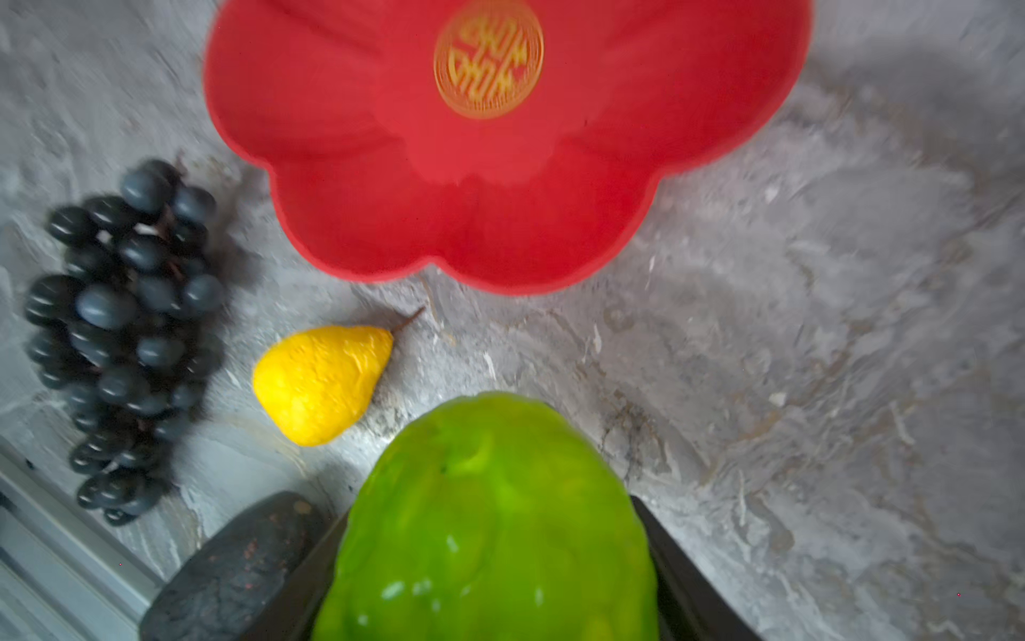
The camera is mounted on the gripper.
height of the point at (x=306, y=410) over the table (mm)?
Approximately 47mm
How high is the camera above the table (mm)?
Approximately 183mm
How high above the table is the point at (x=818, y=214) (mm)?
Approximately 0mm
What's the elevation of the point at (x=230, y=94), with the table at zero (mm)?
Approximately 46mm
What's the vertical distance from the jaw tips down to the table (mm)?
Approximately 88mm
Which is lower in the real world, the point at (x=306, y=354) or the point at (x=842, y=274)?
The point at (x=842, y=274)
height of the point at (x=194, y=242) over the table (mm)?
Approximately 28mm
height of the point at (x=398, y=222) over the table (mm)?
Approximately 26mm
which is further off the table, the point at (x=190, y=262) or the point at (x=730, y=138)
The point at (x=730, y=138)
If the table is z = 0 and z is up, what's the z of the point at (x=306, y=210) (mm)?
Approximately 46mm
